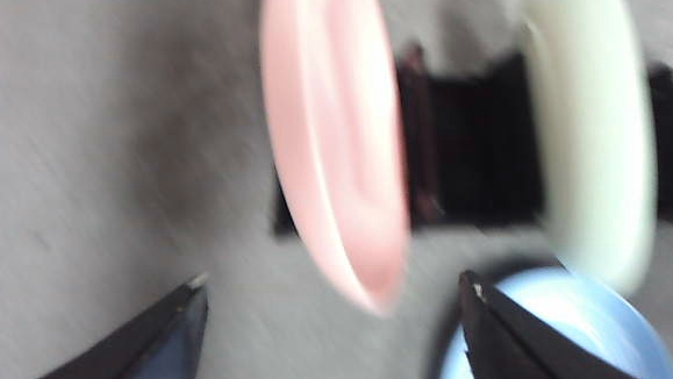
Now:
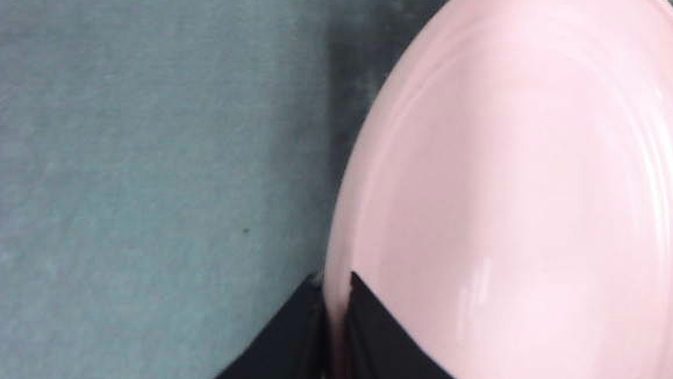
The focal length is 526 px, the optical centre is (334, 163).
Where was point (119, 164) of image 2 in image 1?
out of view
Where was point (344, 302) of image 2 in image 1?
on the gripper
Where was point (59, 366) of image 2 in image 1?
out of view
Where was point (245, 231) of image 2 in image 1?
[42, 237]
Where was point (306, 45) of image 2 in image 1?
[135, 8]
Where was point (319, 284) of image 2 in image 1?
on the gripper
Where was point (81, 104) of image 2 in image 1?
out of view
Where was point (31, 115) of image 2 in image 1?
out of view
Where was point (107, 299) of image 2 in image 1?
out of view
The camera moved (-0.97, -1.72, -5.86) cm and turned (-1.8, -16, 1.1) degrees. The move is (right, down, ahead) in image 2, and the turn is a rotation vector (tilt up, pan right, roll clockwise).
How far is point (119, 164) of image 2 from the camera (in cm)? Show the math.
Match in image 1: out of view, so can't triangulate
Depth by eye ≈ 40.9 cm
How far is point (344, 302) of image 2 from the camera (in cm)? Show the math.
Match in image 1: it moves with the camera, so can't triangulate
Depth by eye ≈ 11.0 cm
